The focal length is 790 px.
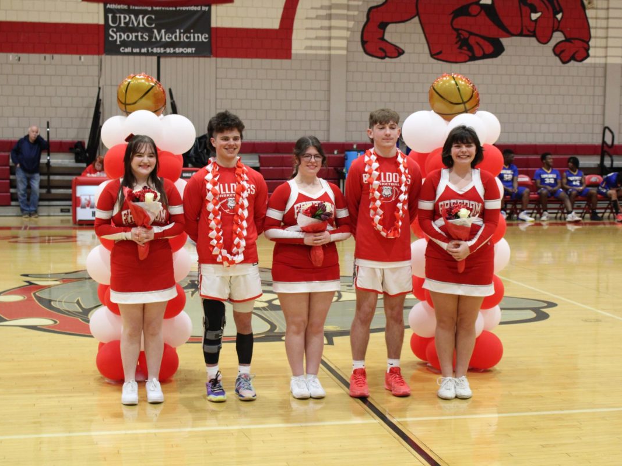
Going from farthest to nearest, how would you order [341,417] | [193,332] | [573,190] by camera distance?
[573,190] → [193,332] → [341,417]

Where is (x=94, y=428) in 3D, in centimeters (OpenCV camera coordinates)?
(-102, 93, 374)

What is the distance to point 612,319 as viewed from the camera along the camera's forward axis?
6.37 meters

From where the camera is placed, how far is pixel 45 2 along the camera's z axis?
47.7 feet

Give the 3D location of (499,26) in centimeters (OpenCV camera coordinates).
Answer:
(380, -416, 1592)

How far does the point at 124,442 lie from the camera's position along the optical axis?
354cm

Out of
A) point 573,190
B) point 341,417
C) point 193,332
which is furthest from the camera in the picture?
point 573,190

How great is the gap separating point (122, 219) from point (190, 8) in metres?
11.7

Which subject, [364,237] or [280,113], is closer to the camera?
[364,237]

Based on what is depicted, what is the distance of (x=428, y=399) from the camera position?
4.26 m

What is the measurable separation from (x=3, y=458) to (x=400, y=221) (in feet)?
7.33

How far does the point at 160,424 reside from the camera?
3.81 m

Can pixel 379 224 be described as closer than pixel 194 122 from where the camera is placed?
Yes

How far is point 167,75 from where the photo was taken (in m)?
15.1

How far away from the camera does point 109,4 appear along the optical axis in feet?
48.2

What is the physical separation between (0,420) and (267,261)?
216 inches

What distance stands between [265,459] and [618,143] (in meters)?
15.1

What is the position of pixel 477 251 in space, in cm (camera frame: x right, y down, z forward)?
(89, 10, 424)

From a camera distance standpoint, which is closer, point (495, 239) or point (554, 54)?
point (495, 239)

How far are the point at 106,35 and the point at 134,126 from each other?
11182 mm

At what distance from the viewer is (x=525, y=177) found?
48.3 feet

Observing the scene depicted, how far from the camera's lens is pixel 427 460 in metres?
3.38

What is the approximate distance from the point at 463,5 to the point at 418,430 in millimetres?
13429
